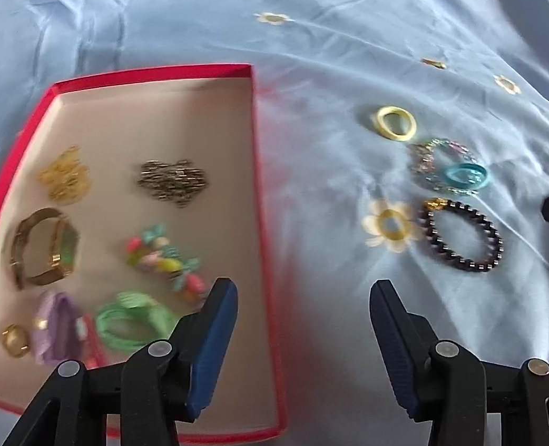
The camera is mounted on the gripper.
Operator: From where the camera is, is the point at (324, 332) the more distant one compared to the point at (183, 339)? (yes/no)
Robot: Yes.
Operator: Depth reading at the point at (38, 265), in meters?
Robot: 0.185 meters.
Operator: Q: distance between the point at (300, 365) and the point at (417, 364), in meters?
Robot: 0.103 meters.
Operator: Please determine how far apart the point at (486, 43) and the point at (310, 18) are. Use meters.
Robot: 0.332 meters.
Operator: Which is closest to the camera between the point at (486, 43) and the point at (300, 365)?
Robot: The point at (300, 365).
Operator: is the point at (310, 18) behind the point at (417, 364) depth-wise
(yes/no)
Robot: Yes.
